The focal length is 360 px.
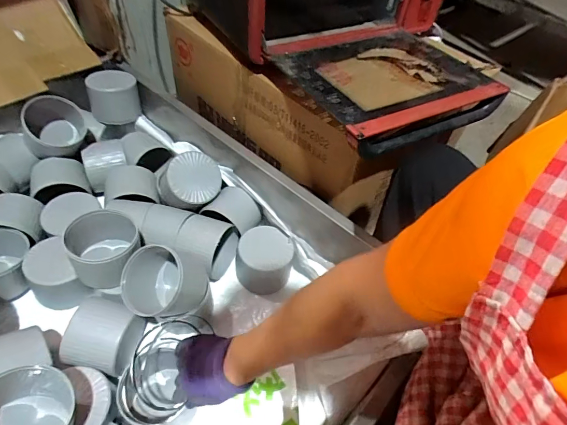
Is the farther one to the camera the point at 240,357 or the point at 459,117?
the point at 459,117

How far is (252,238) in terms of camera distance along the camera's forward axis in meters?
0.671

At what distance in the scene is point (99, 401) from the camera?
48.8cm

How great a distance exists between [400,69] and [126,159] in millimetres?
569

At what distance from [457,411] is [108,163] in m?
0.711

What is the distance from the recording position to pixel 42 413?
0.464m

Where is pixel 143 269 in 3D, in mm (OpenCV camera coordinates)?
(-236, 95, 613)

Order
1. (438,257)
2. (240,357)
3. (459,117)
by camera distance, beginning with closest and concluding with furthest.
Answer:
(438,257) → (240,357) → (459,117)

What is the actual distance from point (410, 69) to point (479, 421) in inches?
22.03

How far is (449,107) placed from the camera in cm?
54.9

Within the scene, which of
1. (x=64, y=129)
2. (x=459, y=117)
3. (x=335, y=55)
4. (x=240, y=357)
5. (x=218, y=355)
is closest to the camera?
(x=240, y=357)

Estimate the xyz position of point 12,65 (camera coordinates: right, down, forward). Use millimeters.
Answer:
(-544, -296, 731)

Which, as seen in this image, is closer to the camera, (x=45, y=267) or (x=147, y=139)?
(x=45, y=267)

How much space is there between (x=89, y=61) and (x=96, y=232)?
1.522ft

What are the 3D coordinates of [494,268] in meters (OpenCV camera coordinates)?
(0.109, 0.029, 0.188)

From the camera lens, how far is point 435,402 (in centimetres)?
38.0

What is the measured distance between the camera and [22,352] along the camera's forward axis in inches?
20.14

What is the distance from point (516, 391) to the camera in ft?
0.603

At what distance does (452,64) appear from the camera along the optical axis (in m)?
0.653

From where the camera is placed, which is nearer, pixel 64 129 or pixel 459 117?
pixel 459 117

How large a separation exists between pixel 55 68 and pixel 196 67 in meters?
0.311

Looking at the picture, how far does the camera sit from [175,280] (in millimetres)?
625

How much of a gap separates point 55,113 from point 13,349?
0.466 m
